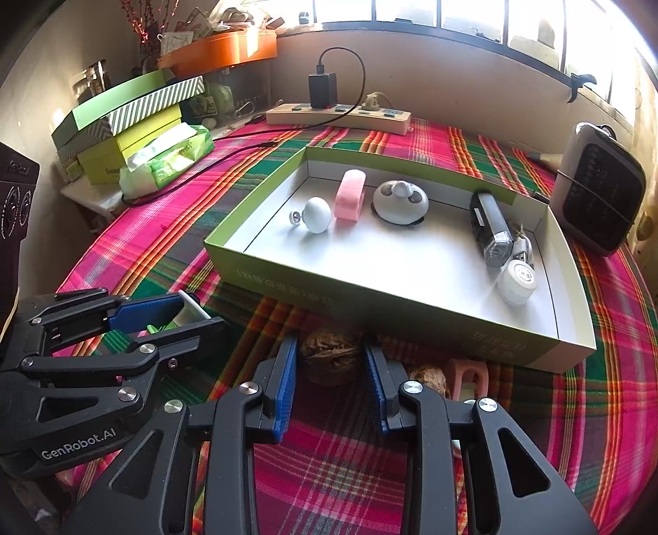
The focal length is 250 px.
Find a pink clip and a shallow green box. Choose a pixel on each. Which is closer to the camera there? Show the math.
Pink clip: pixel (350, 194), depth ≈ 18.3 cm
Shallow green box: pixel (419, 283), depth ≈ 15.5 cm
Comparison: 15.5 < 18.3
Closer to the camera: shallow green box
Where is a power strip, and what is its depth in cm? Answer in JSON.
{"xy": [394, 121], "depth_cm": 32.9}
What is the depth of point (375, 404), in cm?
7.9
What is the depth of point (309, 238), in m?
0.184
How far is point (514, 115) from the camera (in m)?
0.329
